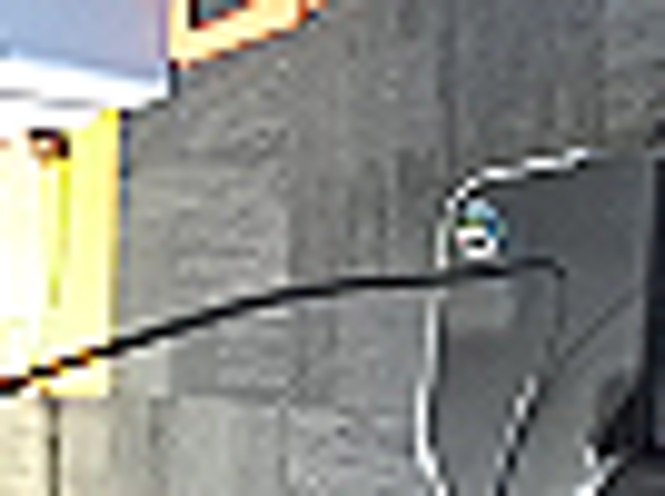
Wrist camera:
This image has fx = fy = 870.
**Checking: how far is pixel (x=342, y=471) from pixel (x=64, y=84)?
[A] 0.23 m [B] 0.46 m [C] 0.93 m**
[C]

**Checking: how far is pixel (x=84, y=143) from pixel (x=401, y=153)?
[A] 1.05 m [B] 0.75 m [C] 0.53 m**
[A]

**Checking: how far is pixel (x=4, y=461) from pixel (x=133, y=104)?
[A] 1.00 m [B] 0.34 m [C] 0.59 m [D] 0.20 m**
[A]

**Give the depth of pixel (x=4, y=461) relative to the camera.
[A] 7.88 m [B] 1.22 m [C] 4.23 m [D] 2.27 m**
[D]

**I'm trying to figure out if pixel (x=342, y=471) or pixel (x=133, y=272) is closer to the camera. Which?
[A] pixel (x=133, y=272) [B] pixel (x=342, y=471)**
[B]

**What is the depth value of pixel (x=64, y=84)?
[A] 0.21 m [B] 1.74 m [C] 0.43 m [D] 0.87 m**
[B]

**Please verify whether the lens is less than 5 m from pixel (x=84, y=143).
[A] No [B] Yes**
[B]

